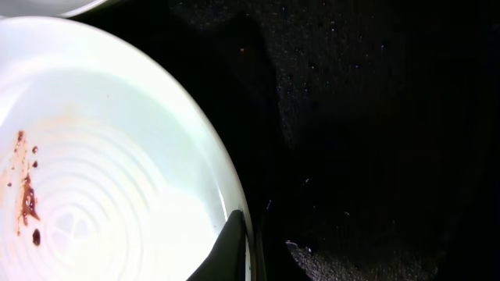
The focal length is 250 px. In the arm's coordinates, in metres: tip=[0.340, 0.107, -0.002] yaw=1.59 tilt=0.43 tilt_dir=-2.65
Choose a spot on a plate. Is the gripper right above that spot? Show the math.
Plate: pixel (117, 179)
Where the gripper would land: (248, 229)
Offset right in the picture ≈ -0.056 m
Offset up in the picture ≈ 0.017 m
Picture right, in the arm's axes = (cos(yaw), sin(yaw)) = (cos(1.59), sin(1.59)) = (-0.019, 1.000)
Picture up, in the arm's axes = (-sin(yaw), cos(yaw)) = (-1.000, -0.019)
Move = offset right × picture right + offset up × picture up = -0.056 × (-0.019, 1.000) + 0.017 × (-1.000, -0.019) = (-0.016, -0.056) m
Target = tip + move = (0.340, 0.107) + (-0.016, -0.056) = (0.324, 0.051) m
Length of the move = √((-0.016)² + (-0.056)²) = 0.058 m
Lined up (within 0.02 m)? 0.058 ≥ 0.02, so no
